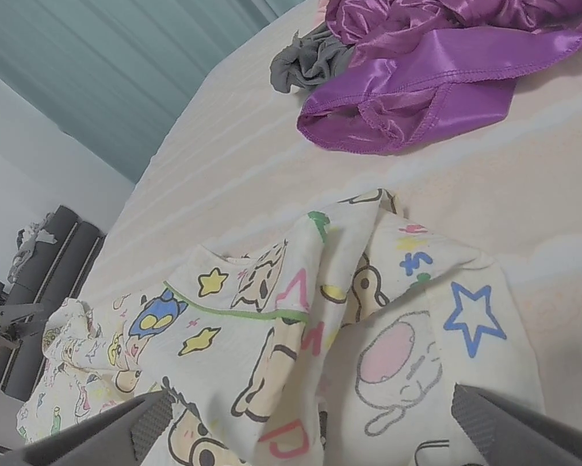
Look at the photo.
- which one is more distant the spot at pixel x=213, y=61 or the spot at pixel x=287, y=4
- The spot at pixel x=213, y=61
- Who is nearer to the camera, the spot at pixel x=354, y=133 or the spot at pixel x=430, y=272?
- The spot at pixel x=430, y=272
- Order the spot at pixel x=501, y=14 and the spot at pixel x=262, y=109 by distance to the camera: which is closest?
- The spot at pixel x=501, y=14
